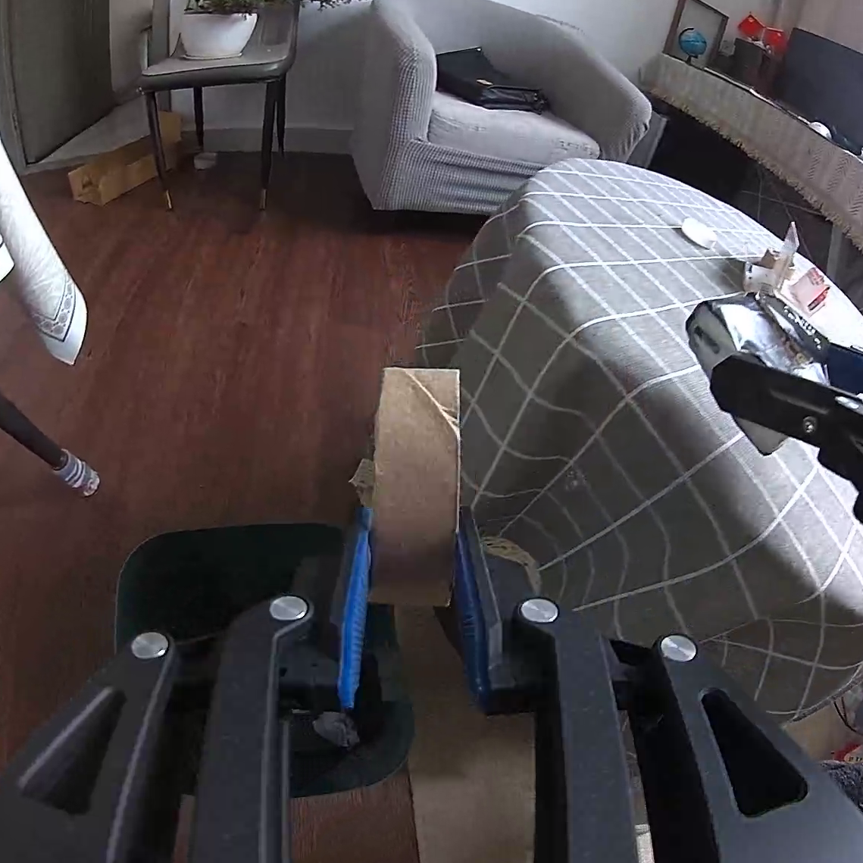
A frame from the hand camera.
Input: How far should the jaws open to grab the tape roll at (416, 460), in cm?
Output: 2.0 cm
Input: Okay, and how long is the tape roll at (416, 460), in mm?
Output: 61 mm
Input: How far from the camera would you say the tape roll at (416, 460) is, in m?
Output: 0.111 m
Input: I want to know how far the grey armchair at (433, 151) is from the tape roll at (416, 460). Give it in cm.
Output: 102.0 cm
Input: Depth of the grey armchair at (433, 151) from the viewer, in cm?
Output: 94.8 cm
